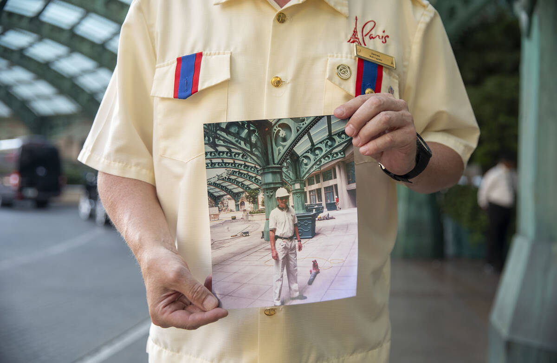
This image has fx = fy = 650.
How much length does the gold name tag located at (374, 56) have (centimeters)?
7.0
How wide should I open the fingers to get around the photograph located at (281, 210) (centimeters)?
20.0
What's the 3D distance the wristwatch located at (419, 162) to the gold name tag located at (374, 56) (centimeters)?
17.7
